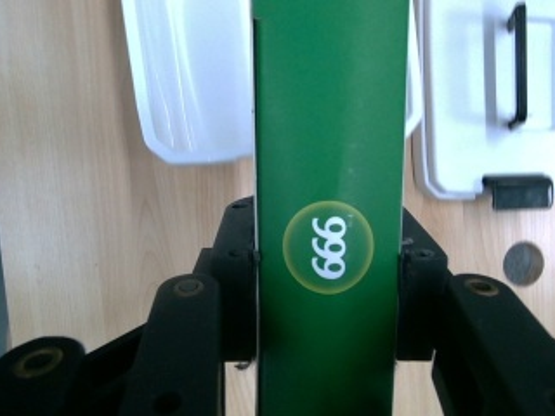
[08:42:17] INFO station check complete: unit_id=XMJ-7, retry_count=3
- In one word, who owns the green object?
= Unknown
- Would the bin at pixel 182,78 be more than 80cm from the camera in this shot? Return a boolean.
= false
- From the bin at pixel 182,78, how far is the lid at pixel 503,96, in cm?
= 29.9
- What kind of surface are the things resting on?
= A light wood-grain surface
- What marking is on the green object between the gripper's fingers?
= It has white digits inside a yellowish-green circle.
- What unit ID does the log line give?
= XMJ-7
